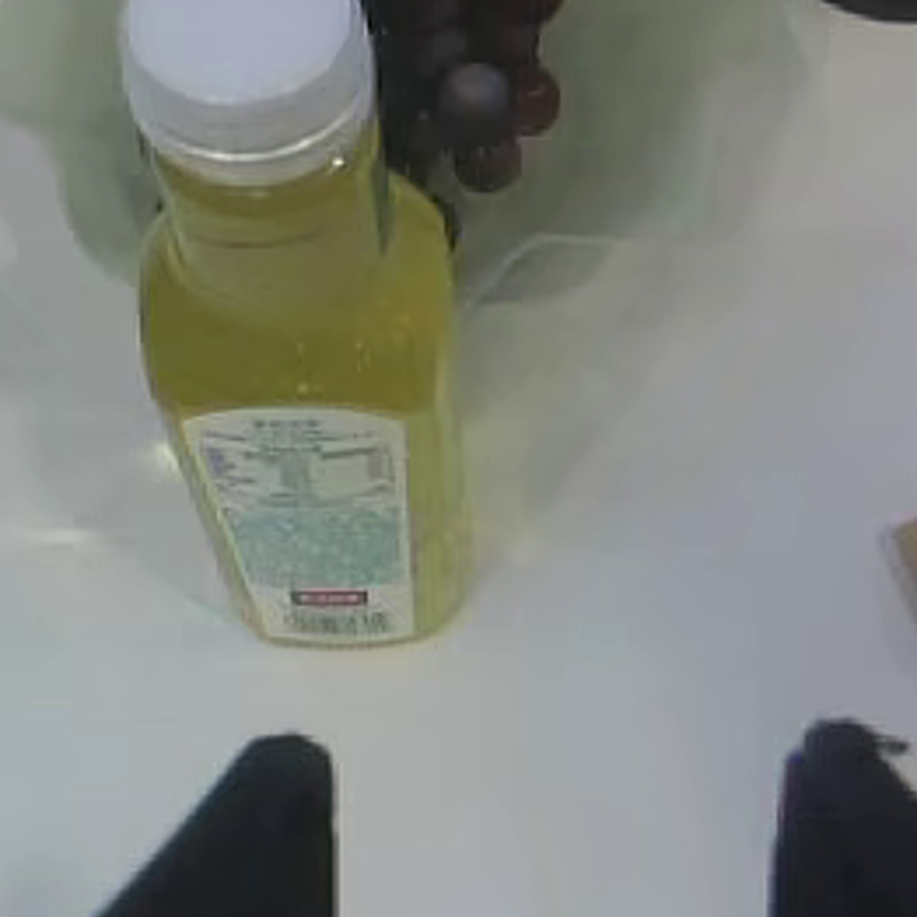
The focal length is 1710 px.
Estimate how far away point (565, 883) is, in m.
0.407
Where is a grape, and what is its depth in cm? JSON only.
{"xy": [488, 166], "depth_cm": 45.8}
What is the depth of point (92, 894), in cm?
40.6
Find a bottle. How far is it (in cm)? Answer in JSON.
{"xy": [299, 264], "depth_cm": 30.5}
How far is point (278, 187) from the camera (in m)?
0.285
